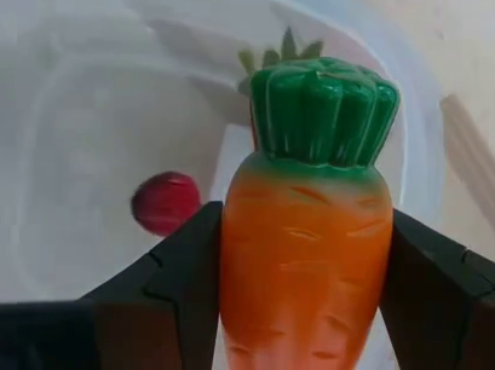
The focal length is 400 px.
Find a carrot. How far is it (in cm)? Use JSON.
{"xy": [304, 236], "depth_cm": 7.6}
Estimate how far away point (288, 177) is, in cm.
8.0
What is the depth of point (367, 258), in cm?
7.9
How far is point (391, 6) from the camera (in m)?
0.164
